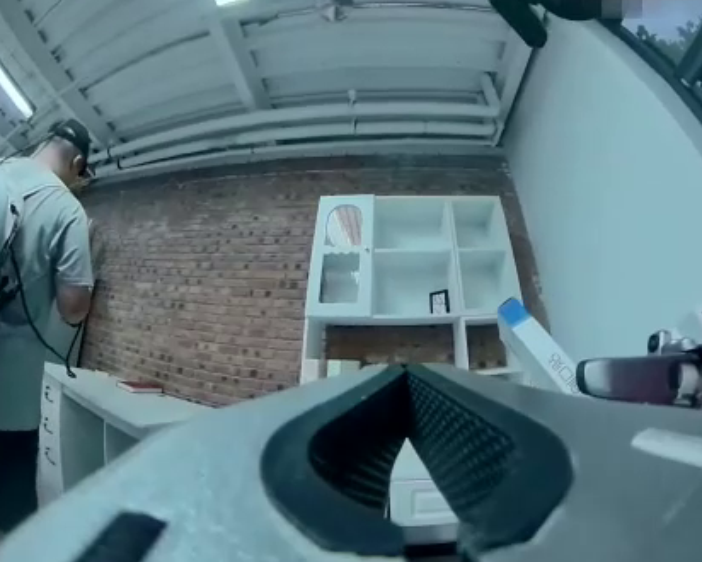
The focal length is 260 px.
I want the one farther from the camera, the point at column 178, row 215 or the point at column 266, row 336.
point at column 178, row 215
Of the point at column 333, row 189 and the point at column 193, row 201, which one is farther from the camera?
point at column 193, row 201
What depth does the camera see the point at column 300, row 77 at, in m? Roughly is fine. Number only.
1.4
From where this photo was taken, how far away is the point at column 251, row 147, in m? Roughly is fine. Number only.
1.7
